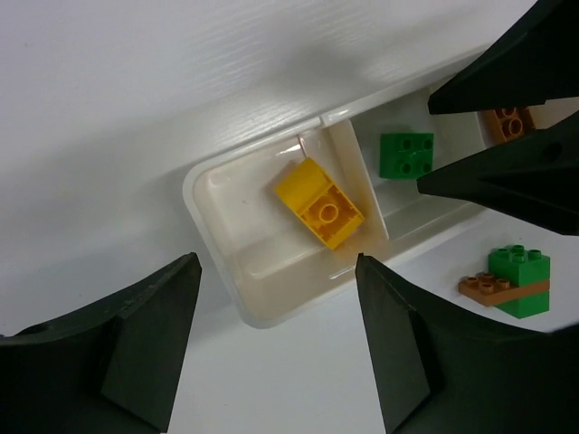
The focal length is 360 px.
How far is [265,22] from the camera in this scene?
22.5 cm

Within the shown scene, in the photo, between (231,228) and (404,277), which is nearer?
(231,228)

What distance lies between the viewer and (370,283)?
0.403 ft

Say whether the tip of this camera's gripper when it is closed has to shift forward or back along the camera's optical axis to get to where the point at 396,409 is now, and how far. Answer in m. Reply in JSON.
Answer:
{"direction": "back", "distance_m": 0.055}

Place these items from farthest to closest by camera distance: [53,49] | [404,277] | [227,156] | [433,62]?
1. [404,277]
2. [433,62]
3. [53,49]
4. [227,156]

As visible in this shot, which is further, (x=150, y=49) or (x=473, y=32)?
(x=473, y=32)

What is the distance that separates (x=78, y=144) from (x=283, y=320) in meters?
0.16

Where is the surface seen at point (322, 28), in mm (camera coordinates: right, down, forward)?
(20, -126, 235)

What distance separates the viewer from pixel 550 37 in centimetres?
15.9

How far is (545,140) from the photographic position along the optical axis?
0.14 m

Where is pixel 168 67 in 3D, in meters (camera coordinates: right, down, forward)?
(-0.076, -0.092, 0.216)

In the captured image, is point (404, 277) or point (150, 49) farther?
point (404, 277)

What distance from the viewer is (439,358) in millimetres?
67

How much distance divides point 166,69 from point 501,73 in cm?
19.0

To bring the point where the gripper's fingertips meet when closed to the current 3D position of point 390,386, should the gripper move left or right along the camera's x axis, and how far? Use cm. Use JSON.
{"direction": "right", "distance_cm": 3.5}

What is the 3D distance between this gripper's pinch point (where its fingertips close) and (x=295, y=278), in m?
0.09

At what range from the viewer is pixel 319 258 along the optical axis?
24.7cm

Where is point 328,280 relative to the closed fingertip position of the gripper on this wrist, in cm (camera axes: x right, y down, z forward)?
(2.9, 2.0, 6.6)

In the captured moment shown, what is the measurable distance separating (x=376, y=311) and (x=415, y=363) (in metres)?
0.04

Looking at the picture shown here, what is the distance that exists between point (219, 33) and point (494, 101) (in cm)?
16.9

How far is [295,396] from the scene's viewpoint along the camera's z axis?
27.7 cm

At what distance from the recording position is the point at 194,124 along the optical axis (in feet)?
0.74

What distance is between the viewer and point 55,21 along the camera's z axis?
7.77 inches

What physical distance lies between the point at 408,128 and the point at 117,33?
0.20 meters

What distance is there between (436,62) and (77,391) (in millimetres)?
284

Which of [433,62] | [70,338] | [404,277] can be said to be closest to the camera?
[70,338]

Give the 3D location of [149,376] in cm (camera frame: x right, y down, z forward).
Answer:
(-4.0, 4.5, 9.9)
